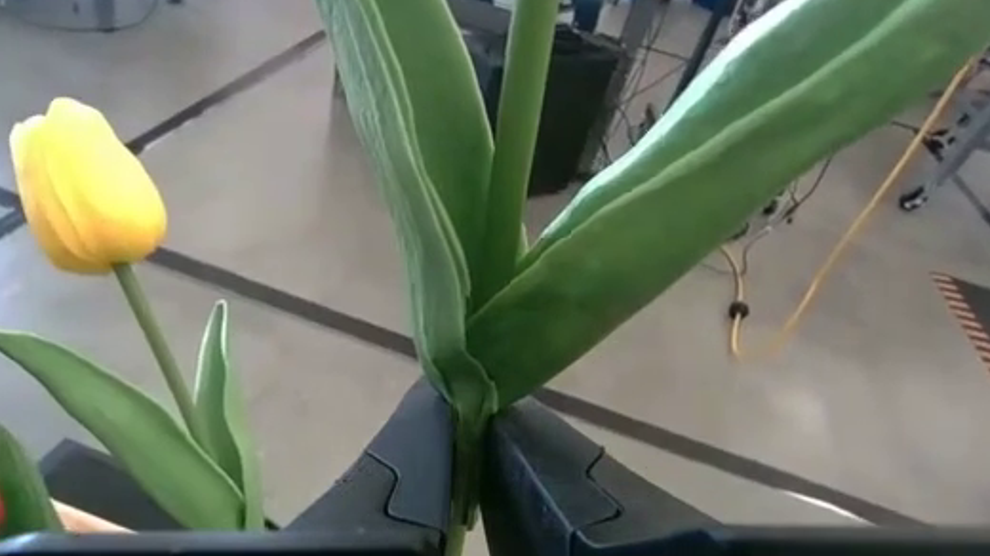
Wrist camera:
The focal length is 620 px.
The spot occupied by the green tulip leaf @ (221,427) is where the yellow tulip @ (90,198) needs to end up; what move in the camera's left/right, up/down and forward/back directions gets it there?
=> Right by 2.3 centimeters / down by 6.6 centimeters / forward by 3.5 centimeters.
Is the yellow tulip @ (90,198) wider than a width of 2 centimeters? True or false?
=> True.
